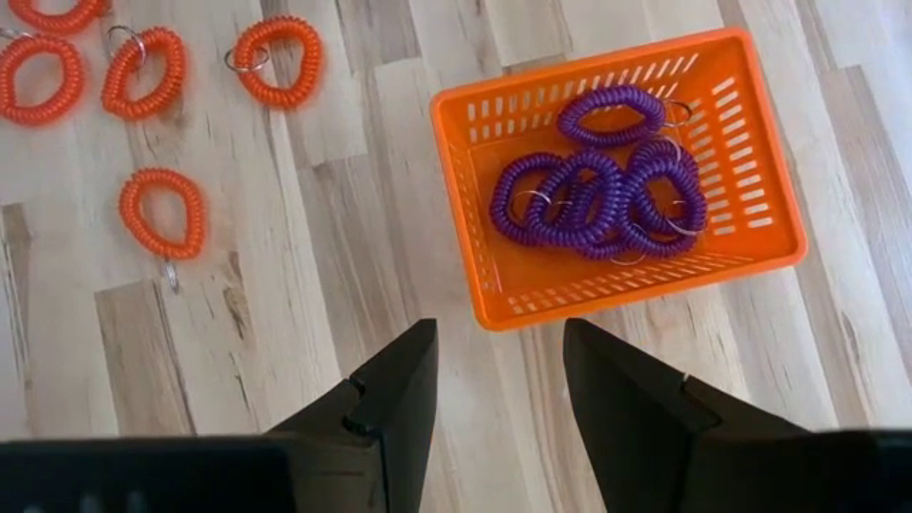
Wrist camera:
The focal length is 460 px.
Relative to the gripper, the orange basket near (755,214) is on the right.
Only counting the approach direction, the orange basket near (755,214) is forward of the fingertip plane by 125 millimetres.
